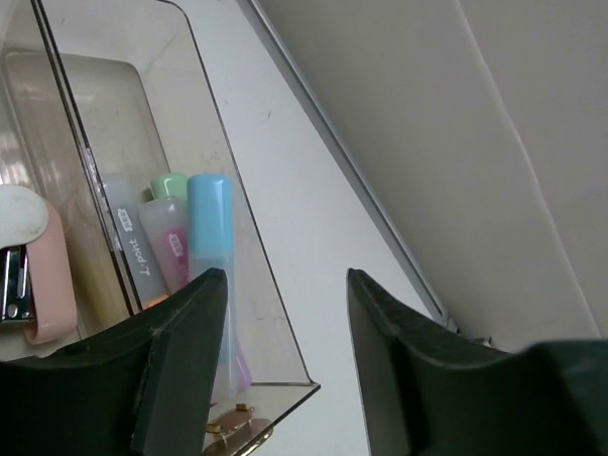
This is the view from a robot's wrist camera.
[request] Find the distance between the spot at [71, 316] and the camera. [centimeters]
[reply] Approx. 16.7 cm
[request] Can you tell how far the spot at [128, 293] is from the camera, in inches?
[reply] Approx. 6.1 in
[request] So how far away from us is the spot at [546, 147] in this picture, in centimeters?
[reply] Approx. 37.3 cm
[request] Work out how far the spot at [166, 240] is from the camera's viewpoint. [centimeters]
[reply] Approx. 21.6 cm
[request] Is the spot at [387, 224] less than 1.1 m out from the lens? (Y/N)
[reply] Y
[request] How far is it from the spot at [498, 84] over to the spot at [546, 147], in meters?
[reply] Approx. 0.077 m
